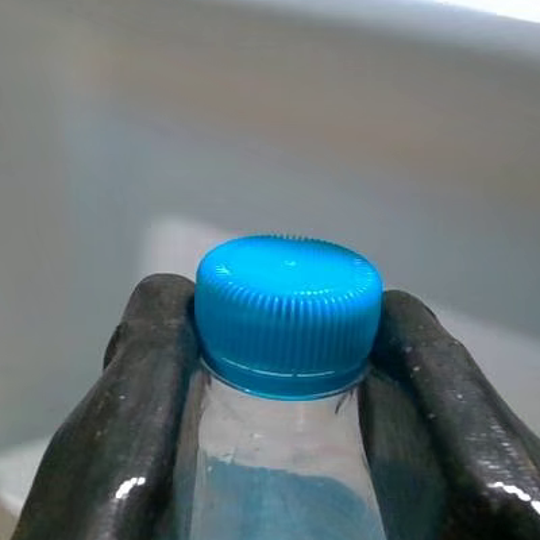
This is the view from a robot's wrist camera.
To pick up the cap, how wide is it across, in cm? Digits only.
2.7
What's the z-distance of the cap from the camera, in cm? Digits only.
7.4
